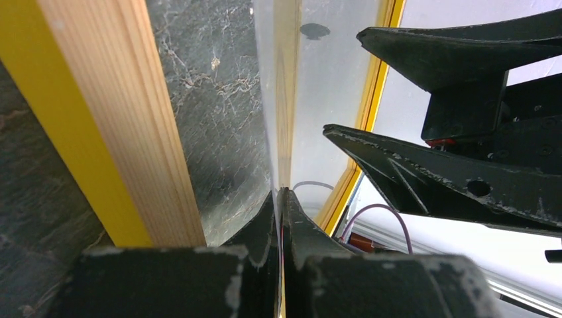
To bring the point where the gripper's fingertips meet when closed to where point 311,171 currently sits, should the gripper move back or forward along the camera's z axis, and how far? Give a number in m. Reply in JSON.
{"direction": "forward", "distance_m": 0.102}

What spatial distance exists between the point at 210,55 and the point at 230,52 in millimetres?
11

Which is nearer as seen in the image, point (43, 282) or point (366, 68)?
point (43, 282)

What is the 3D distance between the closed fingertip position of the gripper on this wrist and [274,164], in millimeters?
27

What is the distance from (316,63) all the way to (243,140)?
8.2 cm

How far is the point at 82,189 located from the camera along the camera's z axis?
67mm

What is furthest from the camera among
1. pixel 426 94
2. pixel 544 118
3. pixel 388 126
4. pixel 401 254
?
pixel 388 126

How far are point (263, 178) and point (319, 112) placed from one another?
8.0cm

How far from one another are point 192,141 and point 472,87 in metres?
0.18

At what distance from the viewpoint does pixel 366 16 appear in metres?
0.25

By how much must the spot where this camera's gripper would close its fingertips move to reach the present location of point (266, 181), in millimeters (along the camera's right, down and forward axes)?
(-9, -6, 20)

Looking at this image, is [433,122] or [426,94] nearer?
[433,122]

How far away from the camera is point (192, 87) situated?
90mm

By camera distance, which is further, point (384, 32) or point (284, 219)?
point (384, 32)

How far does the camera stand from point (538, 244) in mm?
615

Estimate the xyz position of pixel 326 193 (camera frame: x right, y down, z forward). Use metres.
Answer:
(0.047, 0.039, 0.332)

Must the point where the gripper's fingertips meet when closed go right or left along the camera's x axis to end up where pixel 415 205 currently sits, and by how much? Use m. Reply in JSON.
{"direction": "right", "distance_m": 0.083}

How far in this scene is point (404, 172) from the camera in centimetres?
16.2

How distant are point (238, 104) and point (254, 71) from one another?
1.6 centimetres

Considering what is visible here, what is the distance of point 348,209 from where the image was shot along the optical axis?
56.4 cm

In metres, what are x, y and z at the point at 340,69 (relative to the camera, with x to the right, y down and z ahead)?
(0.044, -0.072, 0.230)

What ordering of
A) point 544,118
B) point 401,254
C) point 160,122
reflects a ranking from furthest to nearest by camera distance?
point 544,118 > point 160,122 > point 401,254

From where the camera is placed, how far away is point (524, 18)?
0.16 metres

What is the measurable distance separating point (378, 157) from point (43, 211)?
0.481 feet

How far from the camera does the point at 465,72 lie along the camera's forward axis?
180mm

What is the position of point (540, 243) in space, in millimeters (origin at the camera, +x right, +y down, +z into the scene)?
(548, 179, 612)

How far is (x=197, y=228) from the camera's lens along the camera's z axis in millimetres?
81
